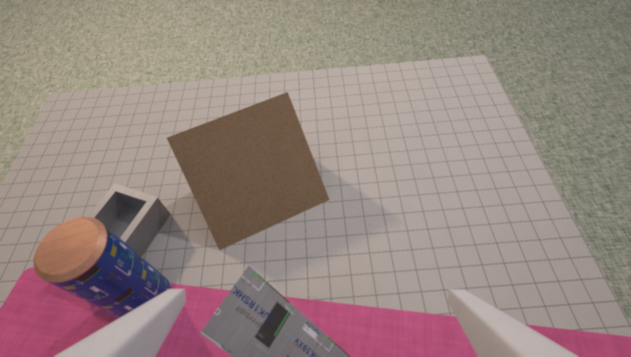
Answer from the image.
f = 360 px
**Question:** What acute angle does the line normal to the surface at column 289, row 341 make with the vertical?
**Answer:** 52 degrees.

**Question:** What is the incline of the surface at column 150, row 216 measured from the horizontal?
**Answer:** 90 degrees.

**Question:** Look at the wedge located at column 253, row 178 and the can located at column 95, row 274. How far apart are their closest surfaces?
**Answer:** 59 mm.

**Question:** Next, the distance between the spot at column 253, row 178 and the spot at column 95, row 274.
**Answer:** 181 mm.

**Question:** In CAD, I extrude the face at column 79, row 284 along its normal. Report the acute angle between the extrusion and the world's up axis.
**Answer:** 90 degrees.

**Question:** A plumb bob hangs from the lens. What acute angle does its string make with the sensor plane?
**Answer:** 55 degrees.

